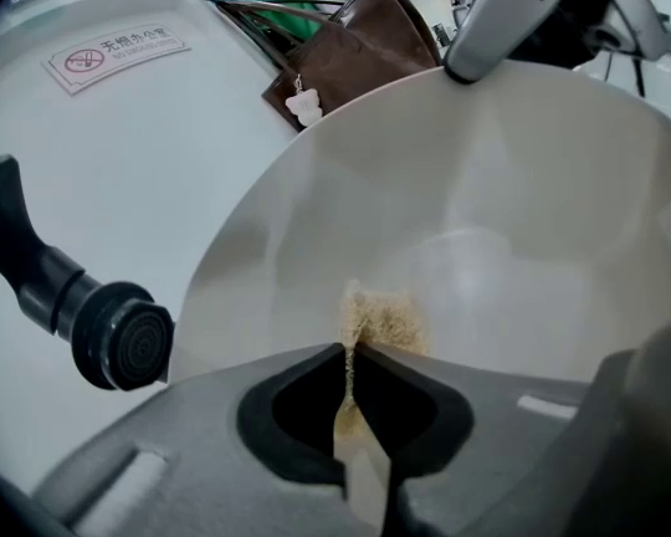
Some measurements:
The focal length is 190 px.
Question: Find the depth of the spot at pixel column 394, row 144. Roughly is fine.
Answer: I'd say 0.11m.

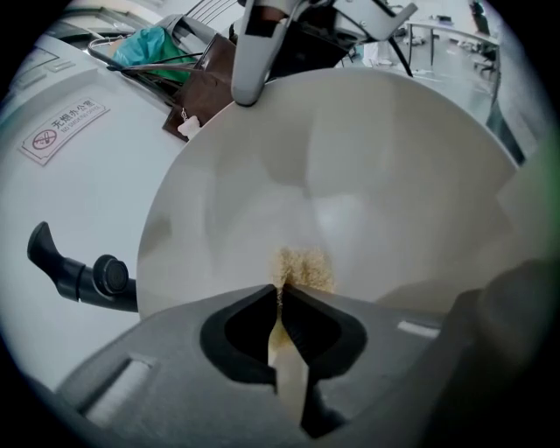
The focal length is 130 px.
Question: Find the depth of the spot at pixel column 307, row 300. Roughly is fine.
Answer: I'd say 0.08m.

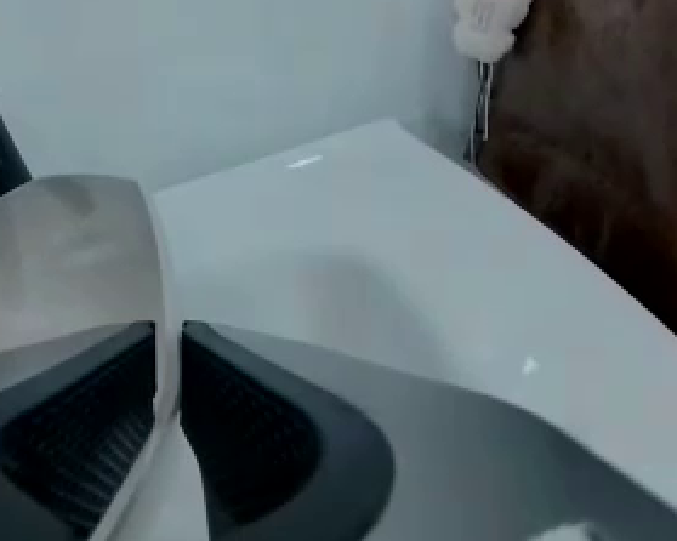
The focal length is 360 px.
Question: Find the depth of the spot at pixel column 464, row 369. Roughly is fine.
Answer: I'd say 0.20m.

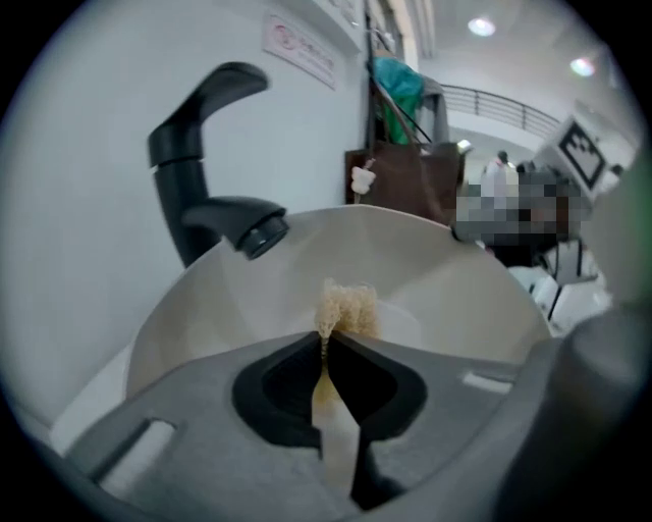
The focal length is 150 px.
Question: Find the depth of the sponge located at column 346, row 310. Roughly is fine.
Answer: I'd say 0.12m.

